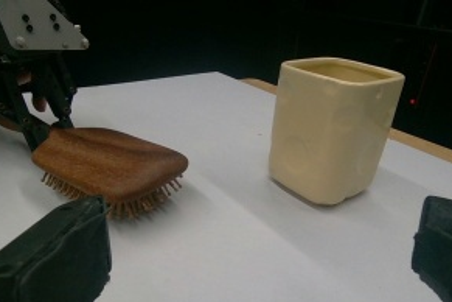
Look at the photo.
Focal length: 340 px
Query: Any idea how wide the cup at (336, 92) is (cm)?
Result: 9.7
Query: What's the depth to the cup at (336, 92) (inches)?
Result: 9.5
